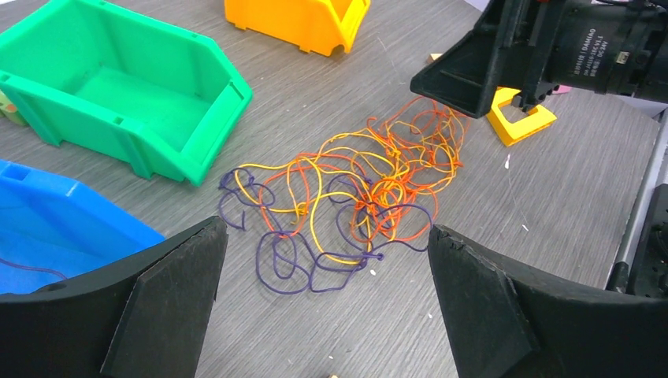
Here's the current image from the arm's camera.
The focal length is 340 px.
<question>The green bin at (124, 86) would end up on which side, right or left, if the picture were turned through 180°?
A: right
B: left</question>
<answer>A</answer>
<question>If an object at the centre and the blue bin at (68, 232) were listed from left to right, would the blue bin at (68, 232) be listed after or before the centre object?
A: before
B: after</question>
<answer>A</answer>
